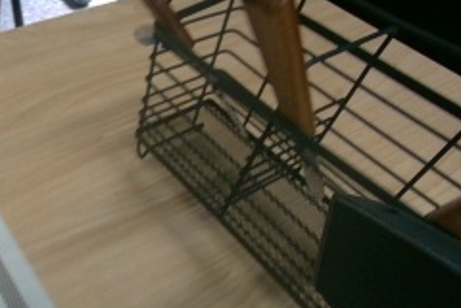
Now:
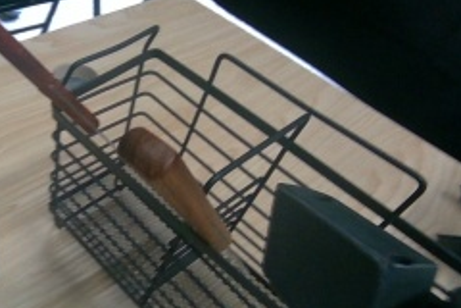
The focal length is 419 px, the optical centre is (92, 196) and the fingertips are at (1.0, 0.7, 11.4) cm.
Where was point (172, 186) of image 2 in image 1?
[283, 26]
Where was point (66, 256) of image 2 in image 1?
[147, 181]
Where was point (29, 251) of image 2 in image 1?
[114, 174]
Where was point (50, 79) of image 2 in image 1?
out of view
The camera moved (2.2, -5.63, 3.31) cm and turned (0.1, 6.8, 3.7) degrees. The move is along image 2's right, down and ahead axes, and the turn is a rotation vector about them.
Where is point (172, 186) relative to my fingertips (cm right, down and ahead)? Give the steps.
Same point in image 1: (283, 26)
Lens distortion: small
Without the rotation = (283, 26) rotated by (-0.1, -6.8, -3.7) degrees = (215, 24)
Disparity in y = 24 - 186 = -162 px
Pixels from centre = 24 - 196 = -172 px
Depth = (focal length * move down - pixels from centre * move ahead) / disparity = (419 * (-5.63) - (-172) * 3.31) / (-162) = (-2358.97 - (-569.32)) / (-162) = -1789.65 / (-162) = 11.0 cm
Right of the camera = (x - centre x) * depth / focal length = (172 - 92) * 11.0 / 419 = 2.1 cm
Down from the camera = (y - centre y) * depth / focal length = (186 - 196) * 11.0 / 419 = -0.3 cm
From the fingertips = (right, down, depth) - fingertips = (2.1, -0.3, 11.0) - (1.0, 0.7, 11.4) = (1.1, -1.0, -0.4) cm
Is that point where the fingertips would close? maybe
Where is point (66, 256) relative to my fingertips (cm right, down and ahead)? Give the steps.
Same point in image 1: (147, 181)
Lens distortion: small
Without the rotation = (147, 181) rotated by (-0.1, -6.8, -3.7) degrees = (96, 180)
Disparity in y = 180 - 256 = -76 px
Pixels from centre = 180 - 196 = -16 px
Depth = (focal length * move down - pixels from centre * move ahead) / disparity = (419 * (-5.63) - (-16) * 3.31) / (-76) = (-2358.97 - (-52.96)) / (-76) = -2306.01 / (-76) = 30.3 cm
Right of the camera = (x - centre x) * depth / focal length = (66 - 92) * 30.3 / 419 = -1.9 cm
Down from the camera = (y - centre y) * depth / focal length = (256 - 196) * 30.3 / 419 = 4.3 cm
From the fingertips = (right, down, depth) - fingertips = (-1.9, 4.3, 30.3) - (1.0, 0.7, 11.4) = (-2.9, 3.6, 18.9) cm
Is that point where the fingertips would close? no
